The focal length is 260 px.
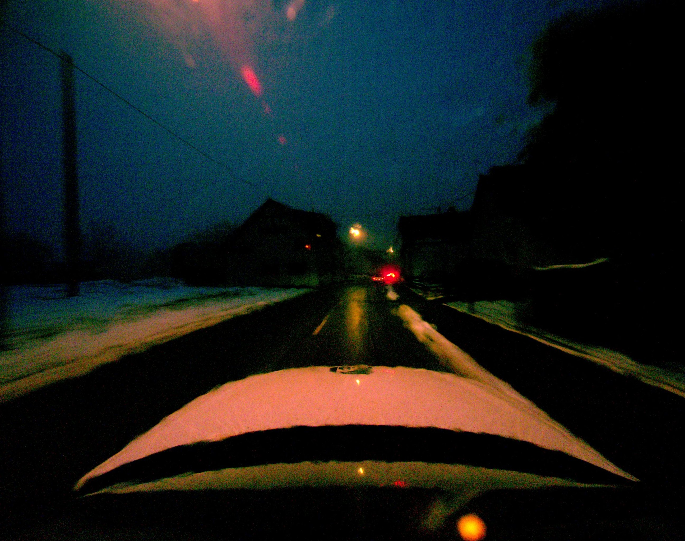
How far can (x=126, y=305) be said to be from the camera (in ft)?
25.8

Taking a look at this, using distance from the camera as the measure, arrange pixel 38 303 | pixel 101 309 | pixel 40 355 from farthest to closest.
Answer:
pixel 38 303
pixel 101 309
pixel 40 355

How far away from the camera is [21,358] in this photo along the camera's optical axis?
13.2ft

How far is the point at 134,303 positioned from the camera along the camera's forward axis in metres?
8.35

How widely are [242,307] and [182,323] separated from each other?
3.25 metres

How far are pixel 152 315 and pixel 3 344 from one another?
292cm

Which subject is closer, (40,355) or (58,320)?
(40,355)

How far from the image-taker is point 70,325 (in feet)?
18.5

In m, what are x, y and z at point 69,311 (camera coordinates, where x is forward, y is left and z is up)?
(7.09, 7.67, -1.15)

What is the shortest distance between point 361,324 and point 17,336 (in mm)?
7162

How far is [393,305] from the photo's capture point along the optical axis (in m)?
11.6

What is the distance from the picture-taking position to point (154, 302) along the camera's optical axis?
340 inches

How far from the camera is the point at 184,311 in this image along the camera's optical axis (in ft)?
26.9

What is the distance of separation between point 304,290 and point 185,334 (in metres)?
13.6

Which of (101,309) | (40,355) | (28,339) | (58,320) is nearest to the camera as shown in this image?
(40,355)

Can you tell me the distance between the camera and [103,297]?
10750mm

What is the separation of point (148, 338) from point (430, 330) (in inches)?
252

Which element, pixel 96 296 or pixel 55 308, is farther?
pixel 96 296

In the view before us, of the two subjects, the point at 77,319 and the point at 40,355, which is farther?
the point at 77,319

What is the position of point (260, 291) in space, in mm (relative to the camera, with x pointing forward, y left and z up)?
(15982, 5422, -1398)

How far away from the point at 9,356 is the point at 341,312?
7.48 m

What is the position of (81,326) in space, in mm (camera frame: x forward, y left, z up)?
(5753, 5971, -1263)

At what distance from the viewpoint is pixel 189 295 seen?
10.9m
